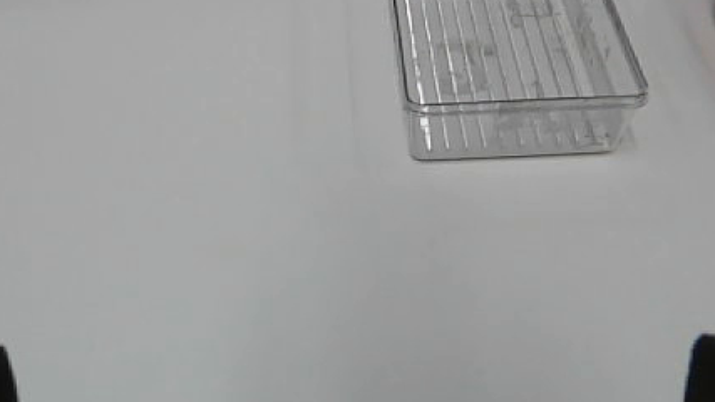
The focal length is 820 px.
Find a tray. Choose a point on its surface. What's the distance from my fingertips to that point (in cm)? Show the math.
Where the fingertips would meet: at (348, 398), depth ≈ 12.1 cm
Tray: at (513, 124), depth ≈ 46.5 cm
Ahead = object depth - fingertip depth = 46.5 - 12.1 = 34.4 cm
Right of the fingertips ≈ 9.2 cm
Down from the fingertips ≈ -6.3 cm
Total distance = √(ahead² + right² + down²) = √(34.4² + 9.2² + (-6.3)²) = 36.2 cm
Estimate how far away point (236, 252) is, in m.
0.44
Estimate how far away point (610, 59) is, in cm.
49.4
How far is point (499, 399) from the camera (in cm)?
38.2
